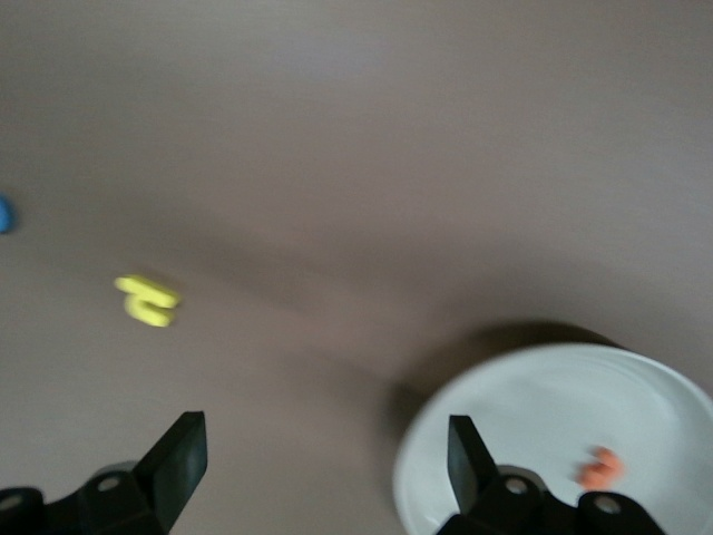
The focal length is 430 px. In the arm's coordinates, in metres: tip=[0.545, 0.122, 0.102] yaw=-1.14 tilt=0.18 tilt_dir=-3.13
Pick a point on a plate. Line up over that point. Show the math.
Plate: at (543, 404)
Where the gripper would land: (352, 317)
Offset right in the picture ≈ 0.120 m
Offset up in the picture ≈ -0.055 m
Picture right, in the arm's axes = (cos(yaw), sin(yaw)) = (cos(-1.14), sin(-1.14)) = (0.418, -0.909)
Picture up, in the arm's axes = (-sin(yaw), cos(yaw)) = (0.909, 0.418)
Move = offset right × picture right + offset up × picture up = 0.120 × (0.418, -0.909) + (-0.055) × (0.909, 0.418) = (0.000, -0.132) m
Goal = tip + move = (0.545, 0.122) + (0.000, -0.132) = (0.545, -0.010) m
Length of the move = √(0.000² + (-0.132)²) = 0.132 m
Lined up before the move (within 0.02 m)? 0.132 ≥ 0.02, so no
